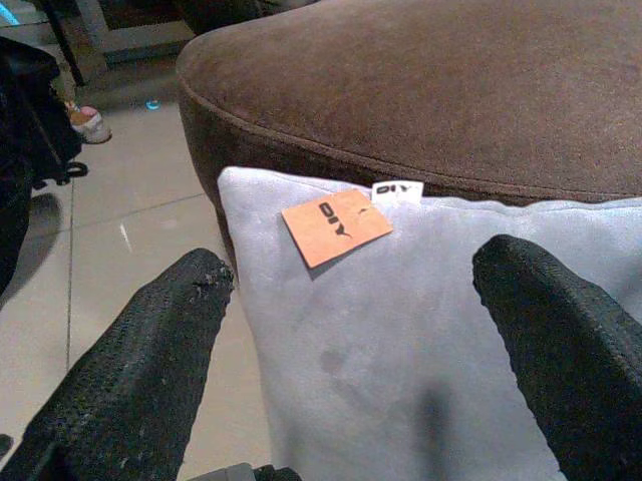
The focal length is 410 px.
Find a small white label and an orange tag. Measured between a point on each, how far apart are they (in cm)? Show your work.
Small white label: pixel (393, 190), depth ≈ 24.7 cm
Orange tag: pixel (333, 224), depth ≈ 23.7 cm
Offset across the image ≈ 4.2 cm
Depth offset = 24.7 − 23.7 = 1.0 cm
Distance = √(offset across the image² + depth offset²) = √(4.2² + 1.0²) = 4.3 cm
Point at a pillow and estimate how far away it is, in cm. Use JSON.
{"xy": [388, 378], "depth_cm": 21.2}
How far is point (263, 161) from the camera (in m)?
0.336
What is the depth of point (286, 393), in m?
0.248
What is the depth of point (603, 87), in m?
0.266
